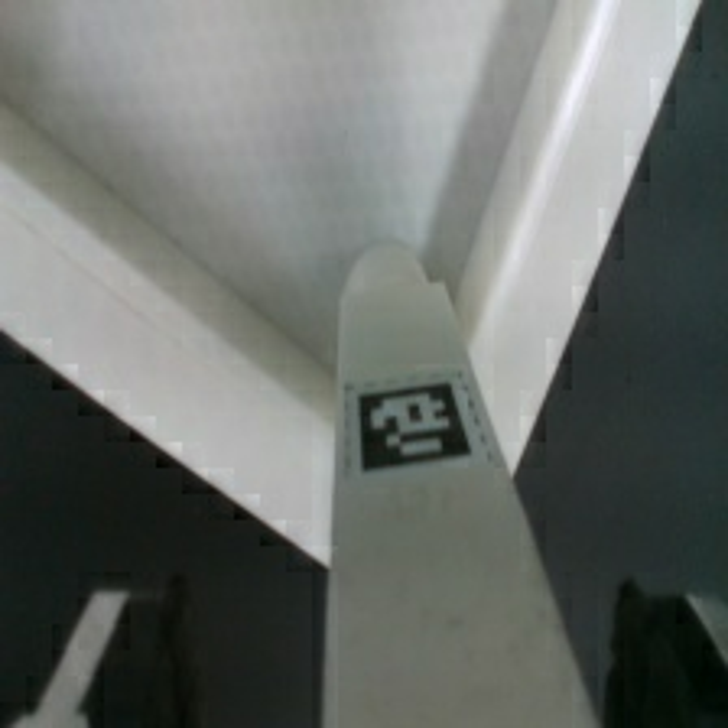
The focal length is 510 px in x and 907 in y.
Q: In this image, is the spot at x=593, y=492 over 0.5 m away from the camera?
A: No
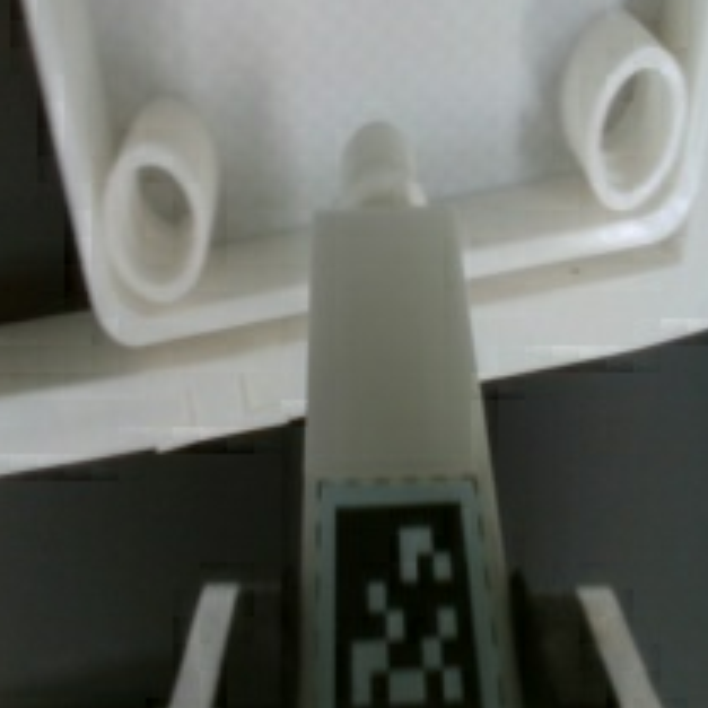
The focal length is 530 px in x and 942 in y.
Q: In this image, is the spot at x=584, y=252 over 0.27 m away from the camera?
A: No
